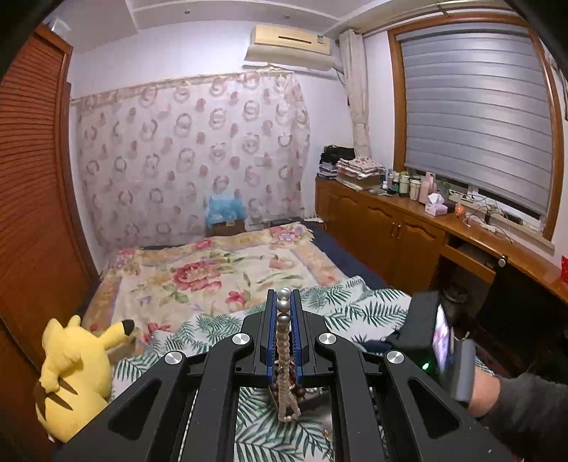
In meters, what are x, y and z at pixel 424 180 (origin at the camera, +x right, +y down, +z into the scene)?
(1.046, -0.454, 1.330)

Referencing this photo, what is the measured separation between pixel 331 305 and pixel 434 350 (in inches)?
22.05

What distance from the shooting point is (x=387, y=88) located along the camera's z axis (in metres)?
1.511

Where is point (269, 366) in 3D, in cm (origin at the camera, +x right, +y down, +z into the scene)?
(-0.5, 4.5, 6.9)

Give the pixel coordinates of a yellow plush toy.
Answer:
[74, 370]

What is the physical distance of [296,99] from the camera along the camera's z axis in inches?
72.70

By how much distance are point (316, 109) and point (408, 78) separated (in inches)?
40.07

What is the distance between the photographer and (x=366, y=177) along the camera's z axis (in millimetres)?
1633

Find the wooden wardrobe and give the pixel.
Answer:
(32,177)

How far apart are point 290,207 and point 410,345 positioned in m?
2.186

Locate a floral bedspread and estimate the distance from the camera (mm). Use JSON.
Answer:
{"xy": [212, 269], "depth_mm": 1126}

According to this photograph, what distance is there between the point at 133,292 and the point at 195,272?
14.28 inches

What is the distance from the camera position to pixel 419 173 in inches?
63.86

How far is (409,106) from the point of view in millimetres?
1435

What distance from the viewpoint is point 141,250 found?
48.05 inches

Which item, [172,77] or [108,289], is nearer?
[108,289]

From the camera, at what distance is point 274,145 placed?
6.487 feet

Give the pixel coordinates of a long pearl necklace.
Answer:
(284, 341)

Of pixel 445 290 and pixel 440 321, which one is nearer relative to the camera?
pixel 440 321

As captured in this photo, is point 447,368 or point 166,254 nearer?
point 447,368

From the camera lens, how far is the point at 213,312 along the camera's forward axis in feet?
2.718
